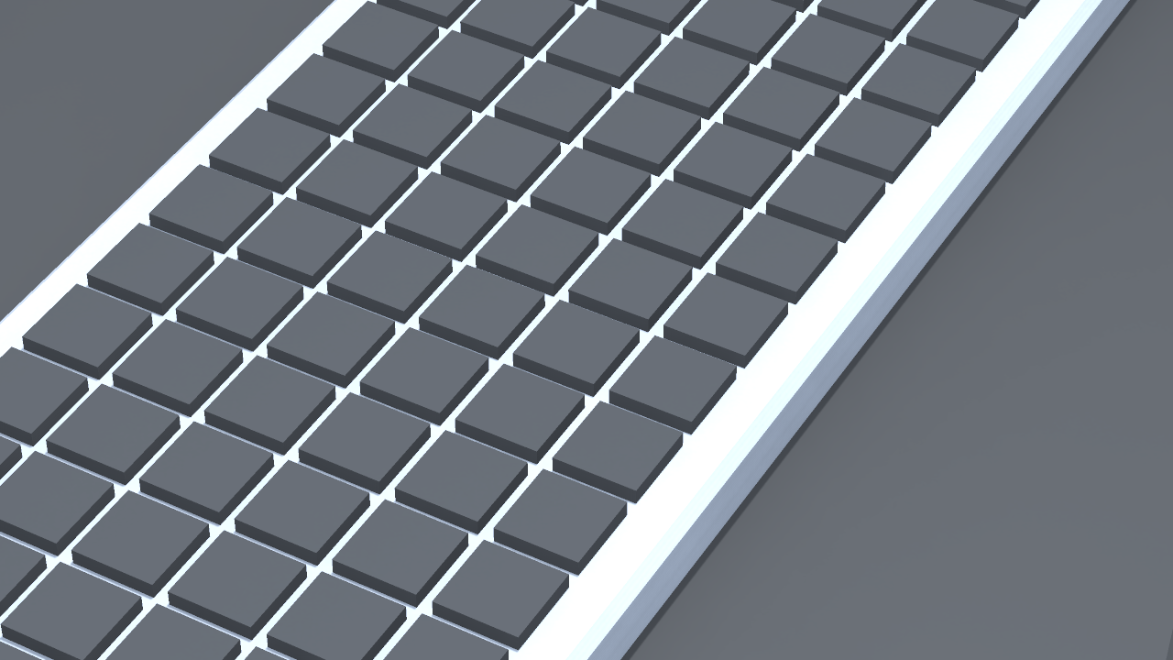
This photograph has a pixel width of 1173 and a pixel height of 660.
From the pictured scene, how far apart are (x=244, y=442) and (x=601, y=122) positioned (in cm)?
10.4

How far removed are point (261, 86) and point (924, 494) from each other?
0.153 metres

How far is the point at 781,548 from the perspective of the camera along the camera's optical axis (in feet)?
2.017

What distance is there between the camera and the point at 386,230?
655mm

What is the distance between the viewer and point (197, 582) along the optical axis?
58.6cm

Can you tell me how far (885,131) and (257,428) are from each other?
0.135m

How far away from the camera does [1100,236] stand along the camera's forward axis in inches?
26.56

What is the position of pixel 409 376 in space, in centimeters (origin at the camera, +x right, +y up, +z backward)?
(-3.0, -0.8, -62.3)

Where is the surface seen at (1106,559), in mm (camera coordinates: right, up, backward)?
(87, -38, -612)

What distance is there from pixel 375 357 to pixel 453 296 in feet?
0.060

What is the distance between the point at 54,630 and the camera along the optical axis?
1.899 feet

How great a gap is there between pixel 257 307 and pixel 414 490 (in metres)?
0.054

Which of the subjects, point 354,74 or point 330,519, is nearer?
point 330,519

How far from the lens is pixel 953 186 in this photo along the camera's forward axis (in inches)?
26.23

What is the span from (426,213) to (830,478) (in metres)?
0.089

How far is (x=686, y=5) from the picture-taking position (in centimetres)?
70.1

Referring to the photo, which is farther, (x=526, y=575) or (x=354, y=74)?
(x=354, y=74)

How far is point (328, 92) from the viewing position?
68.1 cm

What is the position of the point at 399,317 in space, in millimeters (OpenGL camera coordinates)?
(-33, 2, -637)

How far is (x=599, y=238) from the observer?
0.654m
